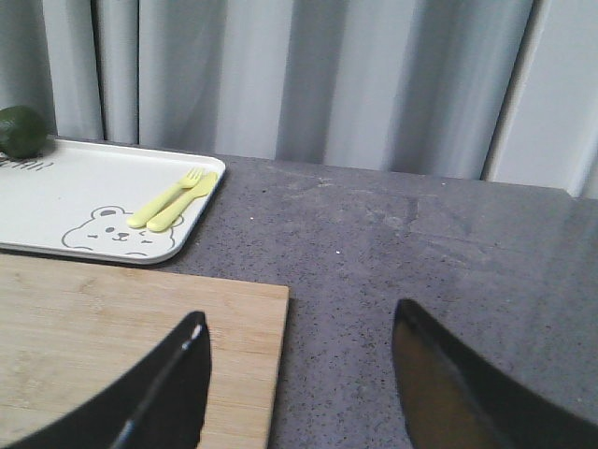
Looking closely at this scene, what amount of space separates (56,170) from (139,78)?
189 millimetres

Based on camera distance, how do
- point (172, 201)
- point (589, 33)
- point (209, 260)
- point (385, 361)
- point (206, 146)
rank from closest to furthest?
point (385, 361), point (209, 260), point (172, 201), point (589, 33), point (206, 146)

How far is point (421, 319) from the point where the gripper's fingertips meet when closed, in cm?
3.1

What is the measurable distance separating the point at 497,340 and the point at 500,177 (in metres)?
0.379

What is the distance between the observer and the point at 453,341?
0.297 ft

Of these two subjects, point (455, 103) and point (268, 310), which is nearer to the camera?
point (268, 310)

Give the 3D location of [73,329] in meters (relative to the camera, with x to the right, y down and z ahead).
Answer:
(-0.169, 0.088, 0.352)

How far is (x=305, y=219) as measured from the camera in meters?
0.565

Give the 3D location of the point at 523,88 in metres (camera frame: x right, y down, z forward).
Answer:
(0.318, -0.175, 0.647)

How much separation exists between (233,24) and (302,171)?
0.233 meters

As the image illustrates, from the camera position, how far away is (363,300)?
43.6cm

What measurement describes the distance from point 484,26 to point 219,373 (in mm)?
577

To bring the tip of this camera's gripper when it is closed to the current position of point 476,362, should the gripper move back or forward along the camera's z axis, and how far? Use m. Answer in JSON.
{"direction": "back", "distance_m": 0.034}

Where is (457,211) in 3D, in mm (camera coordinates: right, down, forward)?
(215, -3, 615)

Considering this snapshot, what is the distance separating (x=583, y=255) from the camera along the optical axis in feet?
1.786

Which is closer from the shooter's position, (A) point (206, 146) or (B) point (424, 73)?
(B) point (424, 73)

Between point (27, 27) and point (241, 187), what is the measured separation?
413mm

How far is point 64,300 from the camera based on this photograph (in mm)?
378

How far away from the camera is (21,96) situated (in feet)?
2.407

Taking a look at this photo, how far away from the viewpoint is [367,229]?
0.557 m

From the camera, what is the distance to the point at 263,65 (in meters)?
0.683

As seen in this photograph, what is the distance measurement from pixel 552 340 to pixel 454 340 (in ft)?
1.257

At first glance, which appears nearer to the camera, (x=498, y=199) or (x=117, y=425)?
(x=117, y=425)

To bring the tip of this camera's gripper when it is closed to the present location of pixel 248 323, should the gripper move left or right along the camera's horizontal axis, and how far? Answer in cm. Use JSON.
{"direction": "left", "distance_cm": 4.2}

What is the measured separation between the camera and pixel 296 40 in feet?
2.163

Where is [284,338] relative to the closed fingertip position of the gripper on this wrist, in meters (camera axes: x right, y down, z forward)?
(-0.013, 0.071, 0.266)

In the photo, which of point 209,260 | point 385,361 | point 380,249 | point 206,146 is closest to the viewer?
point 385,361
